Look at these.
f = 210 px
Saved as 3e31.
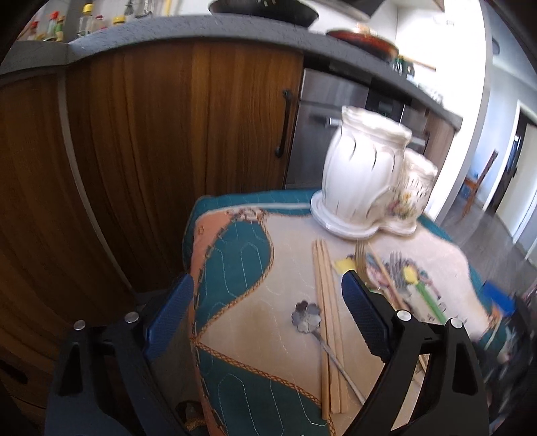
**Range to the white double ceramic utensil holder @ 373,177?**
7.2 inches

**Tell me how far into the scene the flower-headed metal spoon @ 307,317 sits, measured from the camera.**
6.5 inches

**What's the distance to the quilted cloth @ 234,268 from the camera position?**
7.8 inches

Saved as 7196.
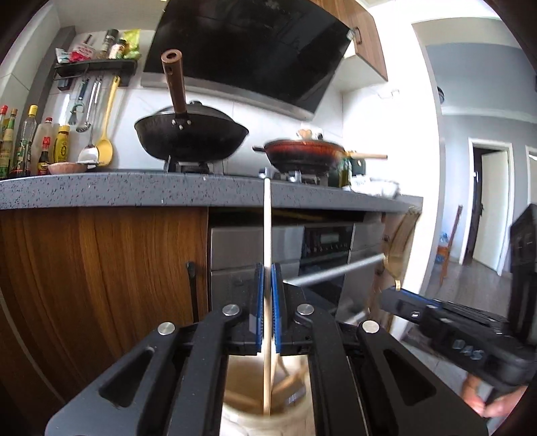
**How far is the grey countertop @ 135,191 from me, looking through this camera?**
9.0 inches

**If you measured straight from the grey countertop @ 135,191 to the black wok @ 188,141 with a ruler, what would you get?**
11.0 inches

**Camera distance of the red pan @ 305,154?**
26.5 inches

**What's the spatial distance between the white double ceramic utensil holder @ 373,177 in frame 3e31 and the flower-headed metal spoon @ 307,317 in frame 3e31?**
5.8 inches

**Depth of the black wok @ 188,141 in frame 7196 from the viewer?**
18.1 inches

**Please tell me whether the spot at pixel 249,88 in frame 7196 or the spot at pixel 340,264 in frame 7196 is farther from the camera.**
the spot at pixel 249,88 in frame 7196

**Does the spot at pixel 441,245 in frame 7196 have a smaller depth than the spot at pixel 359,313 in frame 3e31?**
no

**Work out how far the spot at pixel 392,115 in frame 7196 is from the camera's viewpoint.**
36.3 inches

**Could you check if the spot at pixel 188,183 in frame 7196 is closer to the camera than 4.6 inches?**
no

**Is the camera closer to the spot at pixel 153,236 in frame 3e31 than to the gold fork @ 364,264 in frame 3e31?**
no

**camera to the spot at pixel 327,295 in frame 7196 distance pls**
20.8 inches

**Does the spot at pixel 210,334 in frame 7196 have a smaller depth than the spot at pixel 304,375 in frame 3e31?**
yes

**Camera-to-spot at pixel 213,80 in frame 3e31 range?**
11.6 inches

